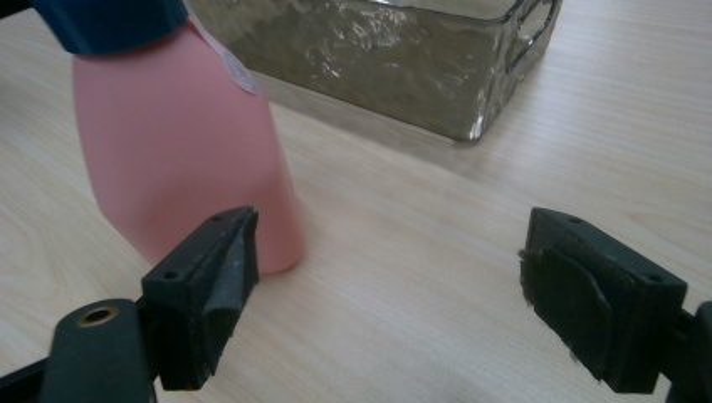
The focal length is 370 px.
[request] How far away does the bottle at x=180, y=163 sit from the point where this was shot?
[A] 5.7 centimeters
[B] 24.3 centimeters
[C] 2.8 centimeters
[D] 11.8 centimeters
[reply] D
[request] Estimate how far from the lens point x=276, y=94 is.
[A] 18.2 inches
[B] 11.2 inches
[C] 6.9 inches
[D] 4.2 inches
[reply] B
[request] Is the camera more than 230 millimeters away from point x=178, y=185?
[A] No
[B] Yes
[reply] A
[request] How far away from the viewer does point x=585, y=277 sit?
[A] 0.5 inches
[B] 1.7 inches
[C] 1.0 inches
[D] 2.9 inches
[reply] D
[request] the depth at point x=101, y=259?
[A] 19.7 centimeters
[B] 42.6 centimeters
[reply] A
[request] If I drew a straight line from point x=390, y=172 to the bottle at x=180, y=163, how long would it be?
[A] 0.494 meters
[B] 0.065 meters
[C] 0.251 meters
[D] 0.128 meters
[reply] D
